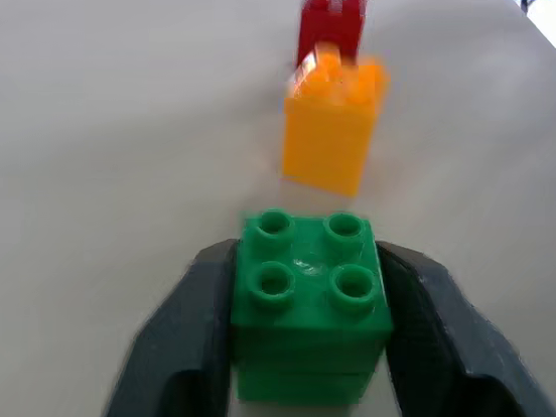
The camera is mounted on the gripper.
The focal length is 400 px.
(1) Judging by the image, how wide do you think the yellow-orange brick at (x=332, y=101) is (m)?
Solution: 0.030 m
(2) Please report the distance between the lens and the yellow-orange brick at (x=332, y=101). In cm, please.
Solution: 12.8 cm
